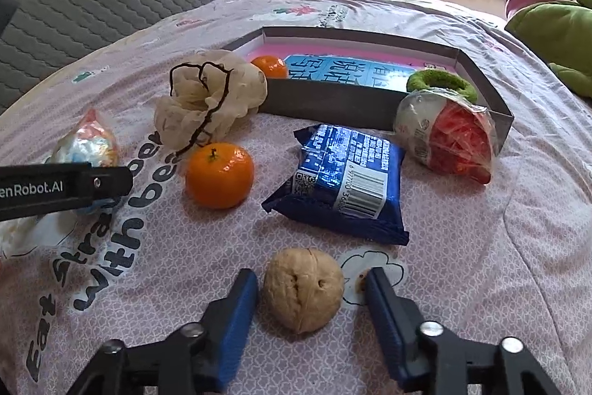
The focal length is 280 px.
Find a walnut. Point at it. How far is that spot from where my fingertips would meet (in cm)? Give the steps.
Where the fingertips would meet: pixel (315, 280), depth: about 12.9 cm
Walnut: pixel (304, 290), depth: about 9.8 cm
Ahead = object depth - fingertip depth = 9.8 - 12.9 = -3.1 cm
Right of the fingertips: about -0.4 cm
Down from the fingertips: about -0.5 cm
Total distance = sqrt(ahead^2 + right^2 + down^2) = sqrt((-3.1)^2 + (-0.4)^2 + (-0.5)^2) = 3.2 cm
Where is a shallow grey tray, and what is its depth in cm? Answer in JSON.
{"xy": [362, 38], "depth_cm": 35.2}
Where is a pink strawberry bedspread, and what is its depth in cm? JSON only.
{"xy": [523, 165], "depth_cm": 18.5}
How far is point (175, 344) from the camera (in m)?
0.066
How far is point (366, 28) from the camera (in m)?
0.463
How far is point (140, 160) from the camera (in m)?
0.179
